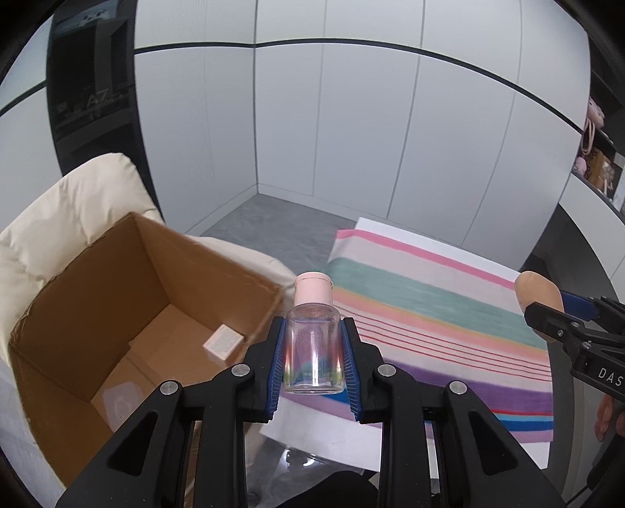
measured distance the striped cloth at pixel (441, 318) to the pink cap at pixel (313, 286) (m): 0.378
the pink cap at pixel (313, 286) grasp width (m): 0.019
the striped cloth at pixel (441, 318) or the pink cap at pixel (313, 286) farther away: striped cloth
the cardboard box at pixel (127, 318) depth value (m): 0.319
